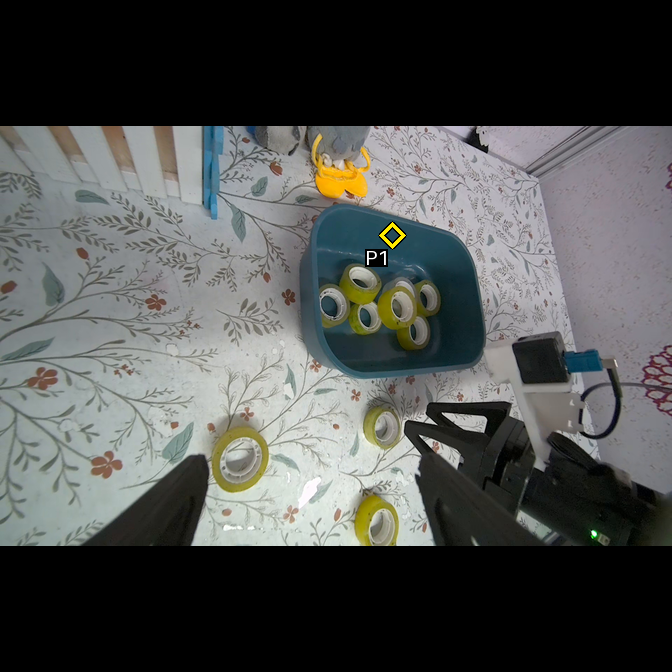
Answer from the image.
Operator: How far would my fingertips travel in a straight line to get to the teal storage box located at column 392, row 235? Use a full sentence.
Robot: The separation between the fingertips and the teal storage box located at column 392, row 235 measures 27.9 cm.
